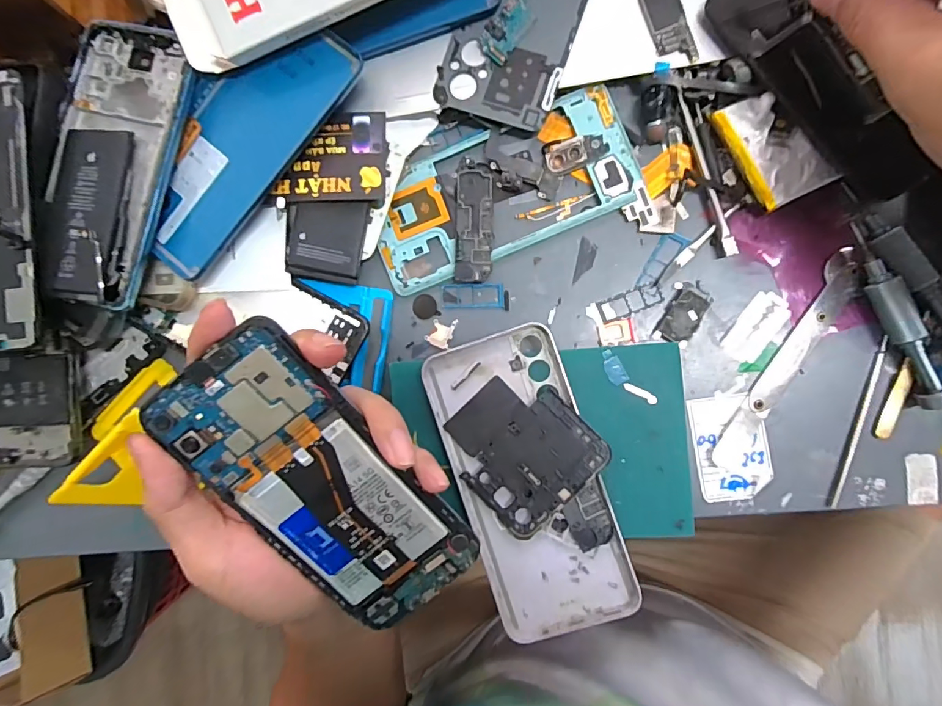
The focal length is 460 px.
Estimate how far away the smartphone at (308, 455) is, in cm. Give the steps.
Edge pixels: (194, 358), (428, 600)
Real span across the view: about 15.9 cm
Span in the image = sqrt((428 - 194)^2 + (600 - 358)^2) = 337 px
Depth = focal length * real span / span in the image = 460 * 15.9 / 337 = 21.7 cm
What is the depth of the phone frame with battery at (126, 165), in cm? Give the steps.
Edge pixels: (145, 26), (78, 301)
Real span across the view: about 16.3 cm
Span in the image = sqrt((145 - 78)^2 + (301 - 26)^2) = 283 px
Depth = focal length * real span / span in the image = 460 * 16.3 / 283 = 26.5 cm
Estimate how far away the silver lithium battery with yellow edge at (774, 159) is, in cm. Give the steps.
Edge pixels: (745, 99), (802, 196)
Real span across the view: about 6.3 cm
Span in the image = sqrt((802 - 745)^2 + (196 - 99)^2) = 113 px
Depth = focal length * real span / span in the image = 460 * 6.3 / 113 = 25.6 cm
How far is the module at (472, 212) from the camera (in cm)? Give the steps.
Edge pixels: (473, 161), (473, 283)
Real span across the view: about 7.4 cm
Span in the image = 283 - 161 = 122 px
Depth = focal length * real span / span in the image = 460 * 7.4 / 122 = 27.9 cm
